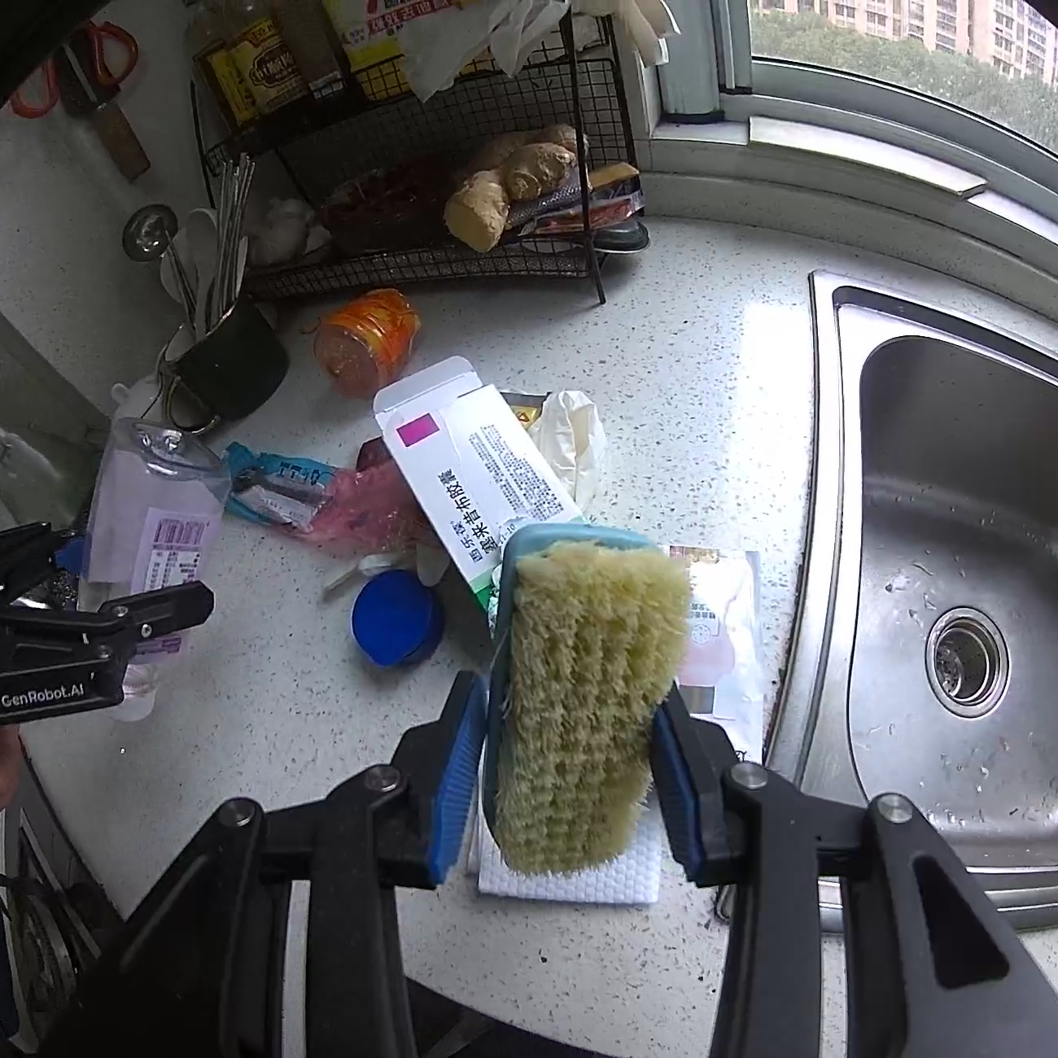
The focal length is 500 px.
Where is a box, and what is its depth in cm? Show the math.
Location: (471, 481)
Edge pixels: (417, 501), (523, 427)
Size in the image = sqrt((523 - 417)^2 + (501 - 427)^2) = 129 px
Physical size: about 5.5 cm
Distance from the camera = focal length * physical size / size in the image = 500 * 5.5 / 129 = 21.3 cm
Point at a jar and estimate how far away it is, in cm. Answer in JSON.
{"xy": [365, 338], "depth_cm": 26.8}
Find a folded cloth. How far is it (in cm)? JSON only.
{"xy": [568, 882], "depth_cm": 17.0}
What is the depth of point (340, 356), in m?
0.280
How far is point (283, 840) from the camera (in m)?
0.059
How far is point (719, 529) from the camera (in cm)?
22.7
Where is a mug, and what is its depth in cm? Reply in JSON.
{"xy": [233, 366], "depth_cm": 30.7}
